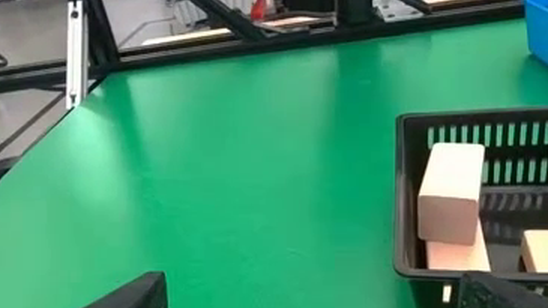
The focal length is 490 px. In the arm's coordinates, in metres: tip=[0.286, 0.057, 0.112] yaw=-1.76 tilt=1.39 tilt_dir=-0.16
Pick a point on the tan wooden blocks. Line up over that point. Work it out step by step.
Tan wooden blocks: pixel (452, 193)
Where the gripper would land: below the picture
Error right in the picture ≈ 0.072 m
Error up in the picture ≈ 0.120 m
Picture right, in the arm's axes = (cos(yaw), sin(yaw)) = (cos(-1.76), sin(-1.76)) = (-0.188, -0.982)
Picture up, in the arm's axes = (-sin(yaw), cos(yaw)) = (0.982, -0.188)
Move = error right * picture right + error up * picture up = 0.072 * (-0.188, -0.982) + 0.120 * (0.982, -0.188) = (0.104, -0.093) m
Target = tip + move = (0.286, 0.057) + (0.104, -0.093) = (0.390, -0.036) m
Distance to move = sqrt(0.104^2 + (-0.093)^2) = 0.140 m
Lined up already (within 0.02 m)? 0.140 >= 0.02, so no
